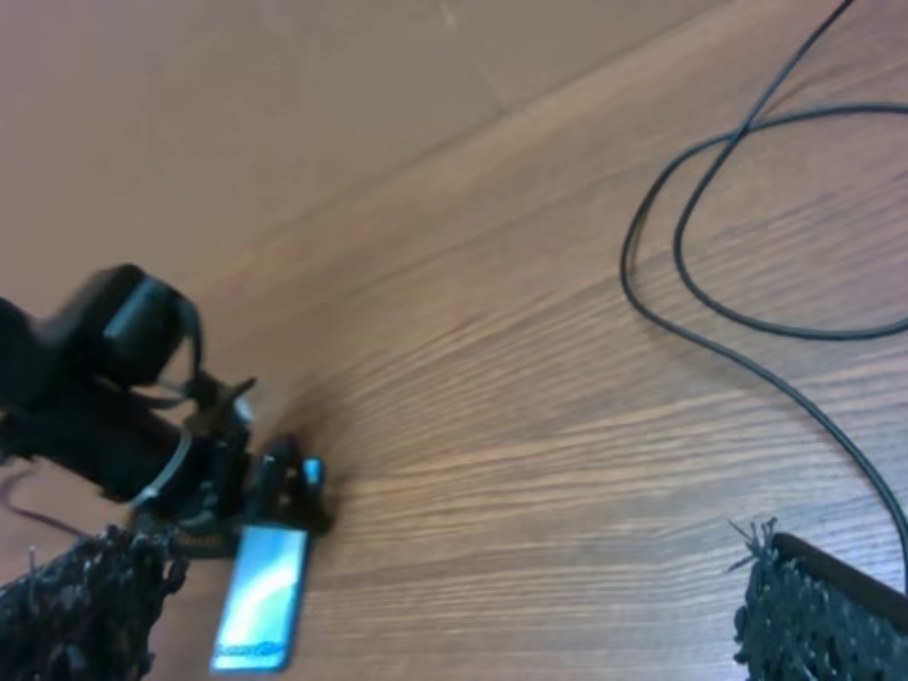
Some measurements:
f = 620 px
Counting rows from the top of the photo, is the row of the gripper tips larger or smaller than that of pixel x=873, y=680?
Smaller
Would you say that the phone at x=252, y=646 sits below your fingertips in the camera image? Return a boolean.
True
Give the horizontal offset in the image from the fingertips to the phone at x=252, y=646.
Left: 15.3 centimetres
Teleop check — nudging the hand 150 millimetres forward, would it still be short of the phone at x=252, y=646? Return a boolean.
True
